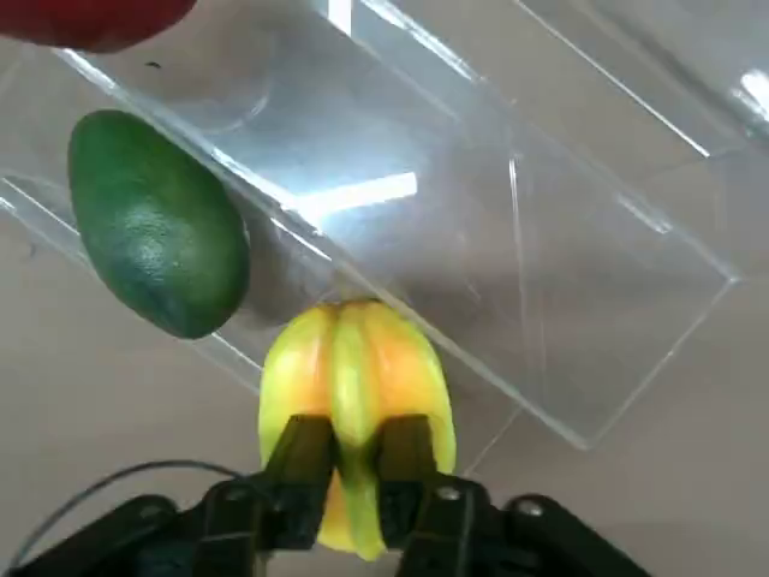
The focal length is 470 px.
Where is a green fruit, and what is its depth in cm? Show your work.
Position in the image: (159, 221)
Opposite edges: (69, 163), (243, 295)
Span in the image = √((243 − 69)² + (295 − 163)²) = 218 px
Physical span ≈ 8.0 cm
Depth = focal length × physical span / span in the image = 470 × 8.0 / 218 = 17.2 cm
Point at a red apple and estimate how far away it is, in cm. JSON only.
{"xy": [84, 24], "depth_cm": 10.9}
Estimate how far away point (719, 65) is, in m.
0.23
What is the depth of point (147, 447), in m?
0.26
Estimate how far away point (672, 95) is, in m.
0.23
